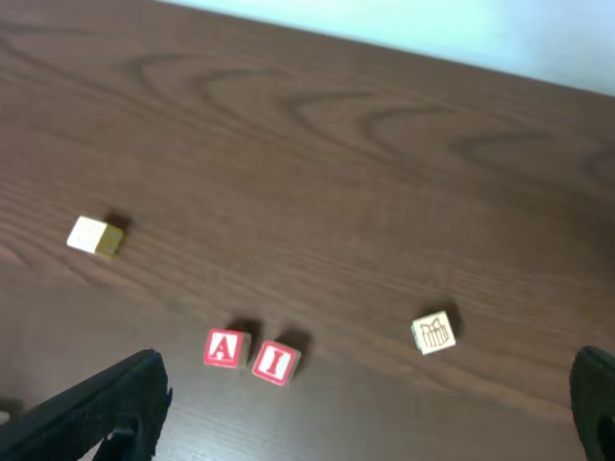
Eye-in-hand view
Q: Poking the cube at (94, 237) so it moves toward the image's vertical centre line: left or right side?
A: left
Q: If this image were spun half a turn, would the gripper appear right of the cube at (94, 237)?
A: no
